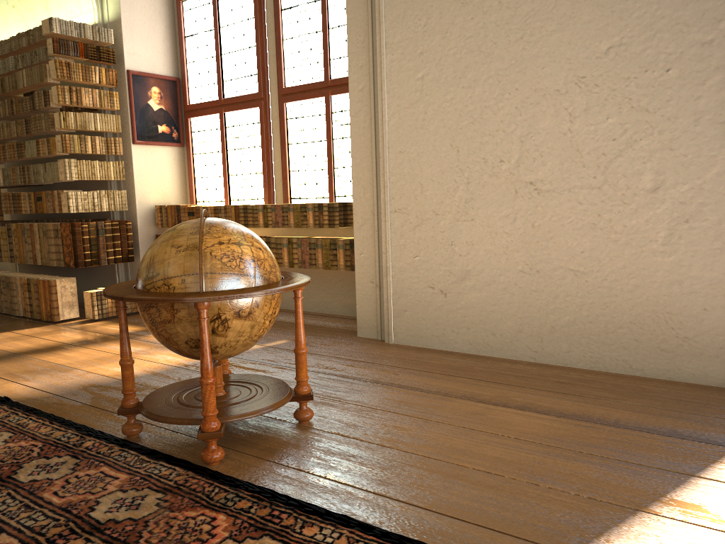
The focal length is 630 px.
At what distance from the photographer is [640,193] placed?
4829 mm

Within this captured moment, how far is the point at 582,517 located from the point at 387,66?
4522 mm

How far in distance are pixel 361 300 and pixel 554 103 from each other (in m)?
2.76

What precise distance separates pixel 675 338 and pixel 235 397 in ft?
10.9

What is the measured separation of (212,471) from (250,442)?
1.58 ft

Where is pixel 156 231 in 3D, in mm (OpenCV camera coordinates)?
(-2997, -776, 9146)

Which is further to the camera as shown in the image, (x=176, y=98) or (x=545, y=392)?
(x=176, y=98)

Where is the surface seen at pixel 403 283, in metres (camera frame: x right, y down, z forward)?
(0.41, -0.01, 6.23)

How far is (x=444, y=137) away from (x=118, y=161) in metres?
5.00

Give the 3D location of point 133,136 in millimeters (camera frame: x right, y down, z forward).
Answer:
(-3182, -2058, 8720)

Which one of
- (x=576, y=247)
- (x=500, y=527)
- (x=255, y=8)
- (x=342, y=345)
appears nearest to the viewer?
(x=500, y=527)

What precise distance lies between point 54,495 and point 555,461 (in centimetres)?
266

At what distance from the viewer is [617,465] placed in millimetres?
3413

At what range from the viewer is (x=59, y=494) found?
127 inches

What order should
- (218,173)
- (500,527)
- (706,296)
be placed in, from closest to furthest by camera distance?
(500,527) < (706,296) < (218,173)

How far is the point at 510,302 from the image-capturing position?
5.58m

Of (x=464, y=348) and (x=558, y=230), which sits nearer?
(x=558, y=230)

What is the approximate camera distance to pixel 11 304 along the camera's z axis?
8658mm

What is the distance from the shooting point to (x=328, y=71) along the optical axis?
24.9ft

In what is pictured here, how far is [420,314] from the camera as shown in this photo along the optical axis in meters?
6.16

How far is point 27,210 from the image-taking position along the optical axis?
8.78 metres

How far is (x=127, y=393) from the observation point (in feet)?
13.1
